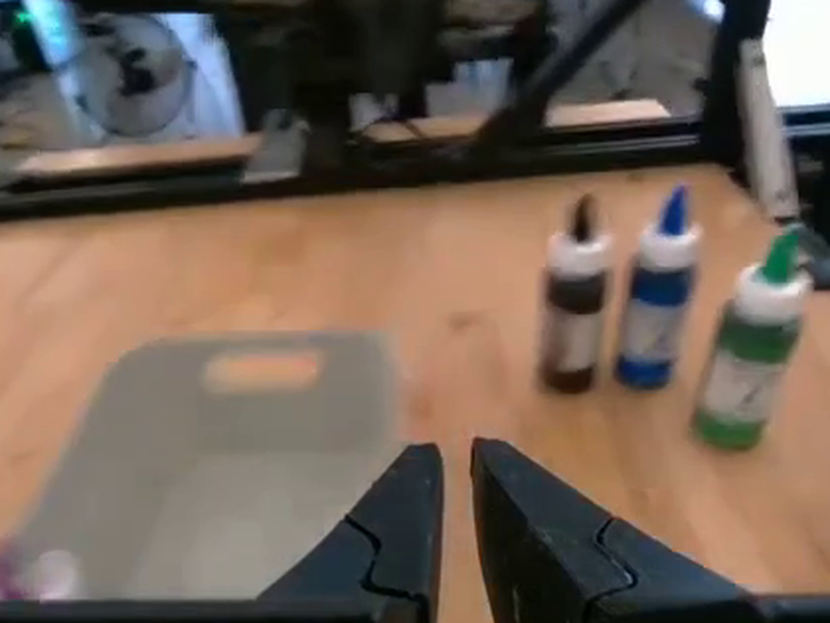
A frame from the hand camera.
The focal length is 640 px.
### Teleop here, how wide is the blue-tipped bottle @ <661, 281> so I can set the jaws?
About 3.0 cm.

### If you measured straight from the blue-tipped bottle @ <661, 281> to the green-tipped bottle @ <757, 331> with a ruler, what would you get?
About 5.5 cm.

